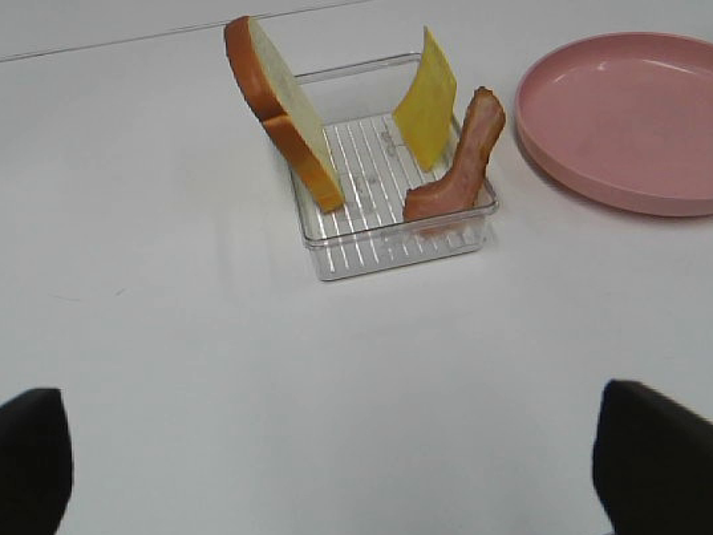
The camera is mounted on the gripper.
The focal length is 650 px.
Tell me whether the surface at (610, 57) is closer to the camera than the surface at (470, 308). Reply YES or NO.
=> NO.
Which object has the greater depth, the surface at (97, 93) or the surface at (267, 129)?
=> The surface at (97, 93).
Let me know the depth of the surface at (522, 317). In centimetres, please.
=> 43.5 centimetres.
